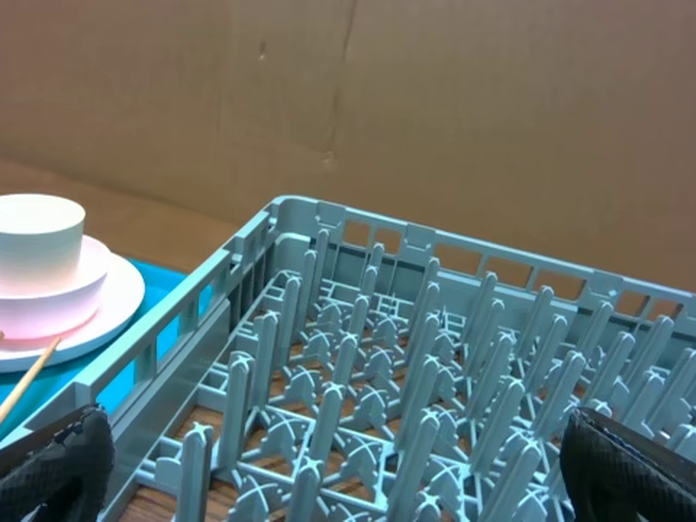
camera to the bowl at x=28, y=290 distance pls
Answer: 33.5 cm
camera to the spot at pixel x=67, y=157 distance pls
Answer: 68.9 cm
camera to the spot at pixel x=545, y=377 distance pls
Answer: 40.8 cm
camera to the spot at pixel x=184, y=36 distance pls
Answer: 58.0 cm
